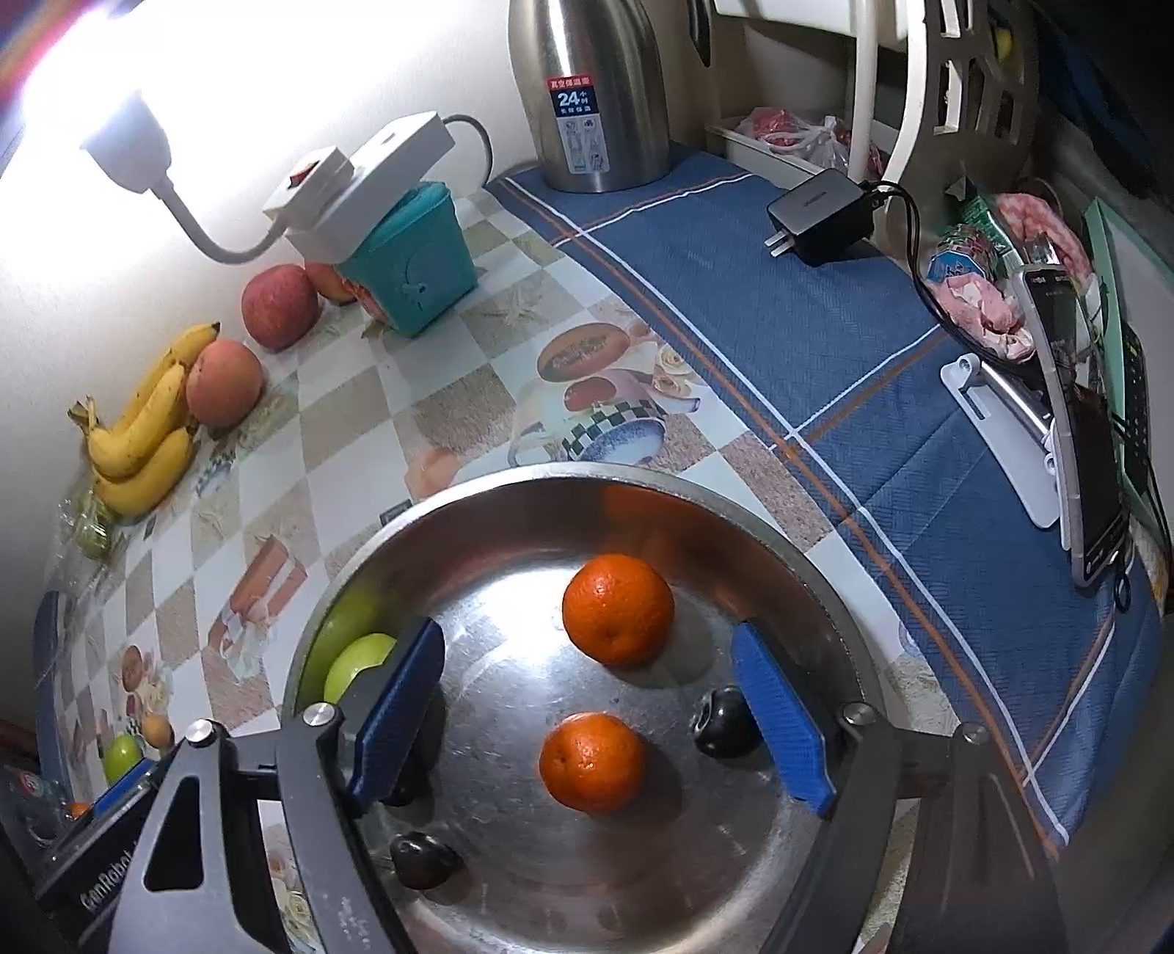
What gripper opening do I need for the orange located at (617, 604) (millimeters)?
38
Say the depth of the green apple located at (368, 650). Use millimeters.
157
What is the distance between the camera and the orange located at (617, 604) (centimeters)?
14.5
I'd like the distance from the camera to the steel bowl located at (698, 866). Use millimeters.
128
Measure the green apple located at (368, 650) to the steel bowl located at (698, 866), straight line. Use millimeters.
156
